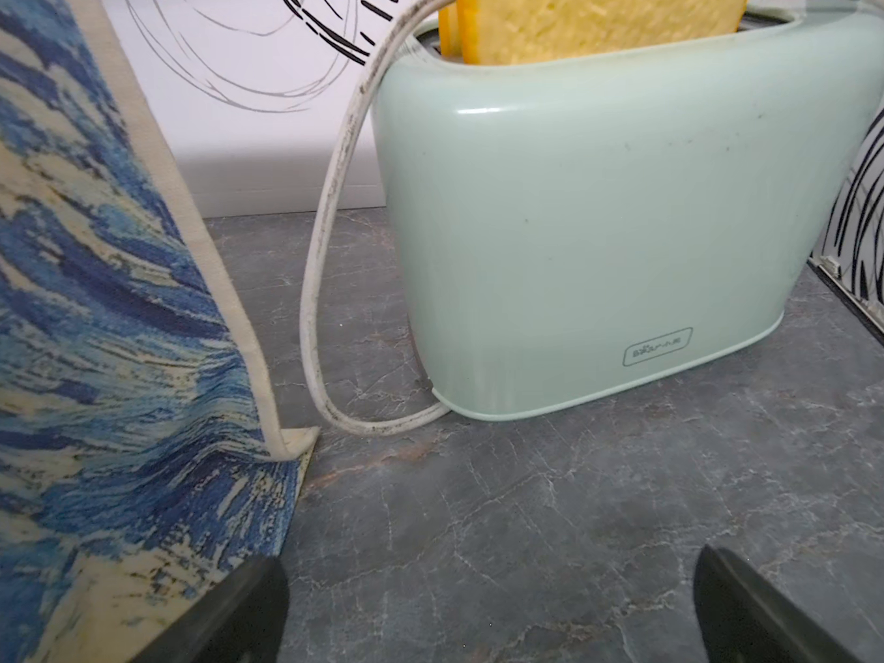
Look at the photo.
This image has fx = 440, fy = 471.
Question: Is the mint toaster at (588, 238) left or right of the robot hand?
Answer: right

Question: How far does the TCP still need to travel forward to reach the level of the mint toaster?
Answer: 104 millimeters more.

